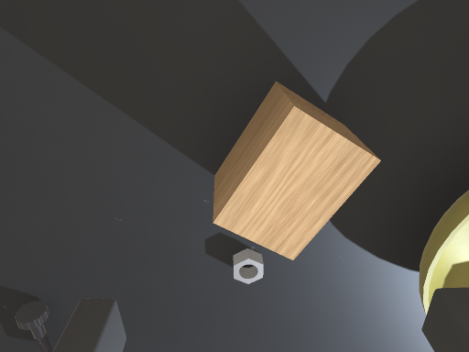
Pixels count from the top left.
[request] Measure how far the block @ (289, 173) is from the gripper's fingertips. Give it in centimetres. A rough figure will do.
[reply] 6
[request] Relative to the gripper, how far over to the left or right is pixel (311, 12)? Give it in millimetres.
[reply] right 24
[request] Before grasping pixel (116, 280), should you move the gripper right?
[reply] no
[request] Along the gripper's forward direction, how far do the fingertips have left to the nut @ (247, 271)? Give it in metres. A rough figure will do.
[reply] 0.10
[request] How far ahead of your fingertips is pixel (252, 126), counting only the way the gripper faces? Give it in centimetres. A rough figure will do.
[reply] 9
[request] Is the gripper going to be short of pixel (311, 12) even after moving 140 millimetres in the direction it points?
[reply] no
